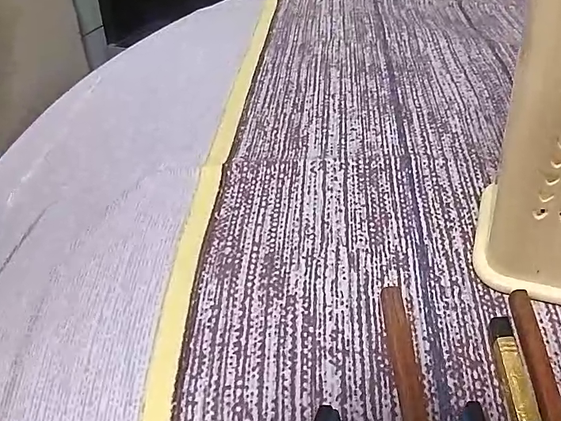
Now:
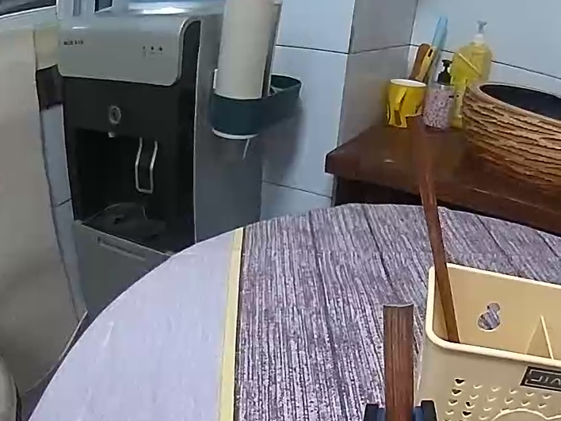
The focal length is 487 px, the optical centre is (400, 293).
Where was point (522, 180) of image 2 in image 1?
out of view
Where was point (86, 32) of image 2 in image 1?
out of view
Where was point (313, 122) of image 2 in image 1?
out of view
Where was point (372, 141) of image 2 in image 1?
out of view
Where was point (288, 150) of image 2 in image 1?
out of view
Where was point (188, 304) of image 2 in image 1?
[200, 48]
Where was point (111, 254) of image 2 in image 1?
hidden
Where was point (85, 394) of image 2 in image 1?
[41, 154]
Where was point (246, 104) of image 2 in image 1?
out of view
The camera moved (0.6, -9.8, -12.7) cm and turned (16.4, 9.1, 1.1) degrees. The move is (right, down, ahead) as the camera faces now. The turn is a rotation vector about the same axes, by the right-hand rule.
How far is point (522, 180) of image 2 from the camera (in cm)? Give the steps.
In image 1: out of view, so can't triangulate
Estimated depth: about 85.0 cm
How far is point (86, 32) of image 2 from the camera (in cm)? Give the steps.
In image 1: out of view, so can't triangulate
Estimated depth: about 60.3 cm
